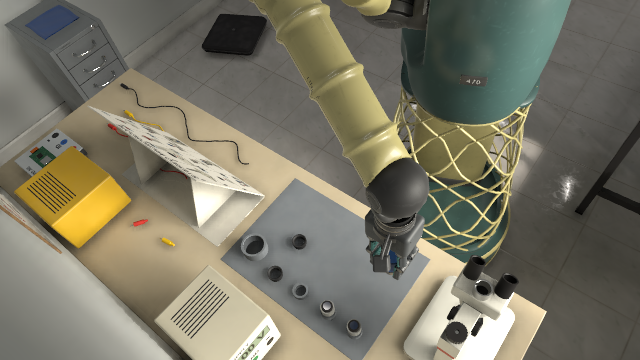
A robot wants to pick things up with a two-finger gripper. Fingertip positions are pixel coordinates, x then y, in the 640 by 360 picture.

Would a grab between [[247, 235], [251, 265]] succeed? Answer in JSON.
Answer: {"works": true}

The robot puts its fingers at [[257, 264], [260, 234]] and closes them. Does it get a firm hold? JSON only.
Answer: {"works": true}

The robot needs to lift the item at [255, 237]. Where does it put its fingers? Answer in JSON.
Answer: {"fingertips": [[240, 257], [269, 241]]}

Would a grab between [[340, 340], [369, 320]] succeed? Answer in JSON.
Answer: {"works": true}

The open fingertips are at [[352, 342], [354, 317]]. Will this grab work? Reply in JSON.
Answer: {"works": true}

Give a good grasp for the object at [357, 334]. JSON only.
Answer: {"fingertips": [[343, 332], [365, 329]]}

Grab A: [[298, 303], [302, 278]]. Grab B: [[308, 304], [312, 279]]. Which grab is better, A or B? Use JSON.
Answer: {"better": "A", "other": "slips"}

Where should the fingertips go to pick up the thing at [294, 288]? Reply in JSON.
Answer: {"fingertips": [[288, 296], [312, 286]]}

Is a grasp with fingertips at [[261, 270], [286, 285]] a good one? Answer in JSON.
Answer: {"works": true}

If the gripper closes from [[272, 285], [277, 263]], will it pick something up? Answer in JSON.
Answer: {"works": true}

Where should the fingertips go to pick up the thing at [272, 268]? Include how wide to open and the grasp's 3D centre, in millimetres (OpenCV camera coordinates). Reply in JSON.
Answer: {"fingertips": [[264, 280], [287, 269]], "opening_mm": 62, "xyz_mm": [-110, 238, 1135]}

